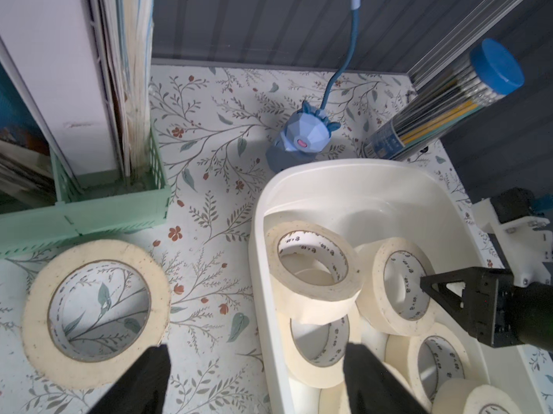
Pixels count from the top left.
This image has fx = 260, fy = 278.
**Question:** In the wrist camera's image, what's the vertical gap between the tape roll at (x=77, y=369) and the gripper's pointing direction? Roughly is fine.
**Answer:** 116 millimeters down

**Question:** Along the gripper's pointing direction, how far is the fingertip plane from the tape roll at (x=77, y=369)? Roughly is fine.
**Answer:** 71 millimeters

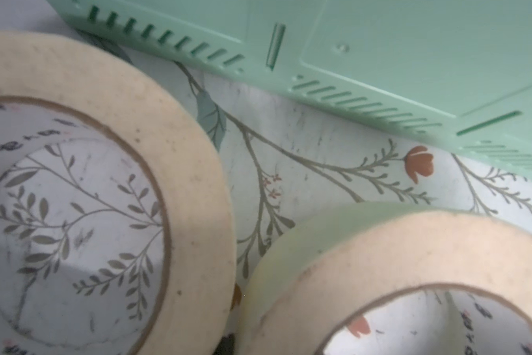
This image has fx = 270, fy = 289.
**Question:** In the wrist camera's image, what's the vertical gap between the tape roll at (x=59, y=232) and the gripper's pointing direction? Roughly is fine.
**Answer:** 31 millimeters up

**Question:** Along the gripper's pointing direction, how far is the fingertip plane from the tape roll at (x=59, y=232)? Roughly is fine.
**Answer:** 24 millimeters

